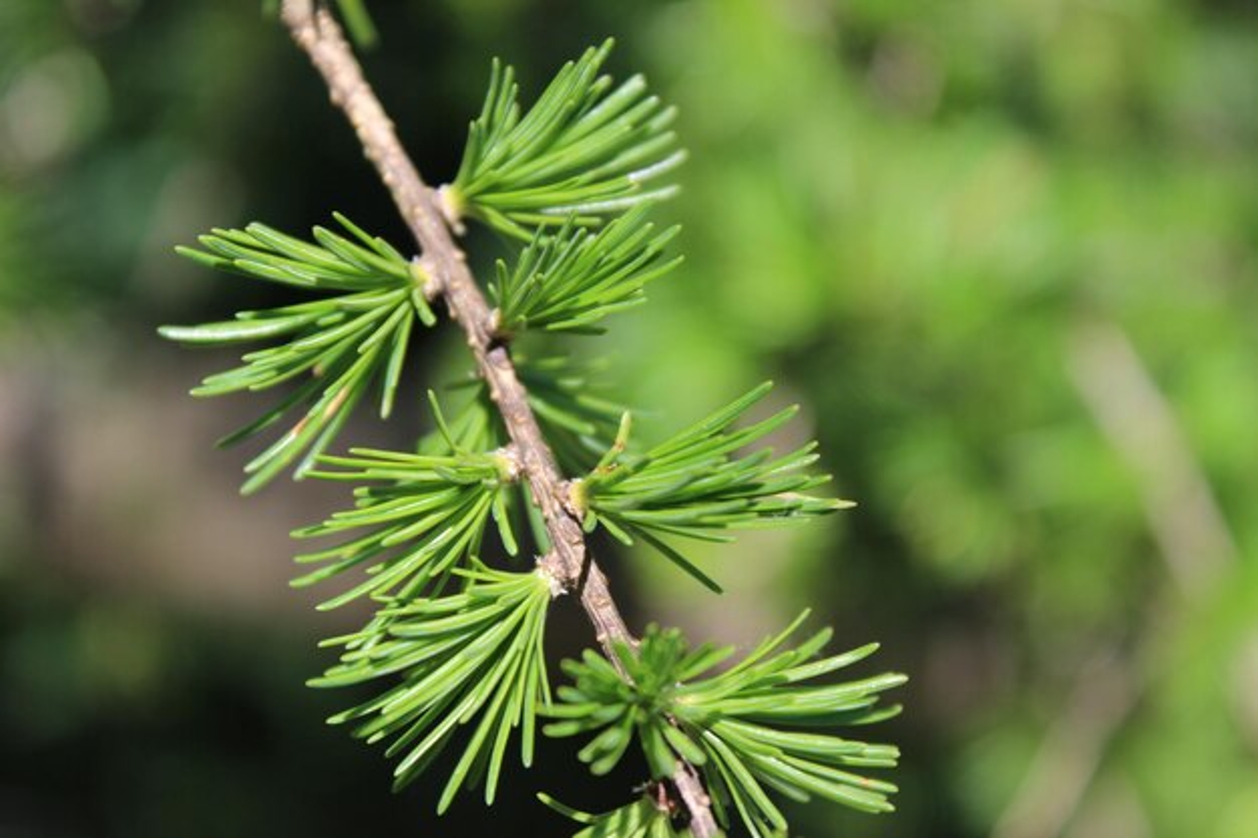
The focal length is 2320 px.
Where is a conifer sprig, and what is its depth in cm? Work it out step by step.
Pixel: (310, 332)
Edges: (252, 491), (352, 224)
Span in pixels = sqrt((352 - 252)**2 + (491 - 224)**2) = 285 px
True span ~ 3.5 cm
Depth = focal length * true span / span in pixels = 2320 * 3.5 / 285 = 28.5 cm
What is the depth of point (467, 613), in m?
0.270
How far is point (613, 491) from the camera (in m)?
0.269
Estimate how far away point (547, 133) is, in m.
0.298
